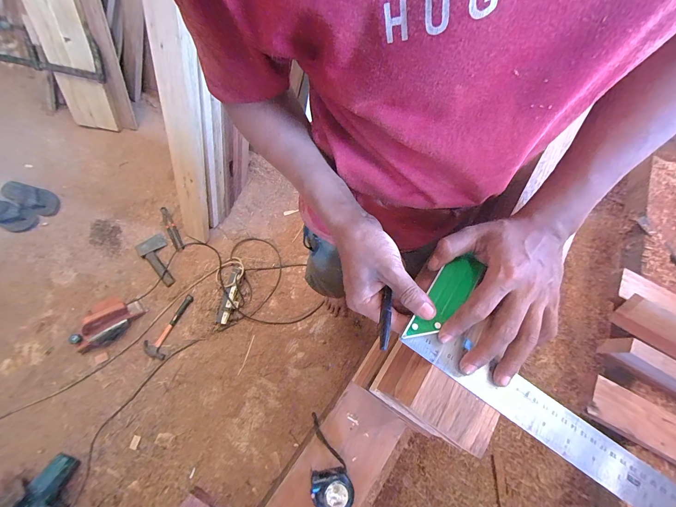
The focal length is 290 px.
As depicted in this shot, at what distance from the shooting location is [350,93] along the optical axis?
0.21m

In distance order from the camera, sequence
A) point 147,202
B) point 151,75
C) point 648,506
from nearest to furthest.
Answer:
point 648,506
point 147,202
point 151,75

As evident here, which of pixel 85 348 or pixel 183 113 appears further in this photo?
pixel 85 348

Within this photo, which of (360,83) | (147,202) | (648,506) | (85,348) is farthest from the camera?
(147,202)

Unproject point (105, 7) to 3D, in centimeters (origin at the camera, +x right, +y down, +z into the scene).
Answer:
(-104.9, -111.1, 129.0)

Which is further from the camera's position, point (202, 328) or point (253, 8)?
point (202, 328)

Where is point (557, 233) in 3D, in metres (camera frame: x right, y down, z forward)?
(0.216, -0.019, 0.282)

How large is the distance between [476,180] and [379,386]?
277 millimetres

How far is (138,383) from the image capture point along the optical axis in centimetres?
116.5

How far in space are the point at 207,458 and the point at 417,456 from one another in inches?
31.78

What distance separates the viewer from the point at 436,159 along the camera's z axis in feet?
0.82

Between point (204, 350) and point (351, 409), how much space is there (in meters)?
0.91

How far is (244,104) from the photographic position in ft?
1.03

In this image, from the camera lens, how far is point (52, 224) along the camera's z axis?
140.8cm

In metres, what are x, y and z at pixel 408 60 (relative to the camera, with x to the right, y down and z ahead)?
(0.043, -0.117, 0.173)

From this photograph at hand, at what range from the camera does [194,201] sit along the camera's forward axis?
3.987 feet

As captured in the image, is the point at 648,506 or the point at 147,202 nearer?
the point at 648,506

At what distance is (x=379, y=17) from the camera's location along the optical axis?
0.16 metres

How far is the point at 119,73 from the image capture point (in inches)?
57.80

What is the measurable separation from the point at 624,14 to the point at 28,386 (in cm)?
179.8

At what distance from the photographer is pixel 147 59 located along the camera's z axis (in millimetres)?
1582

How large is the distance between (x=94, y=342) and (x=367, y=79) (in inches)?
57.36

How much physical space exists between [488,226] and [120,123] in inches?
78.24
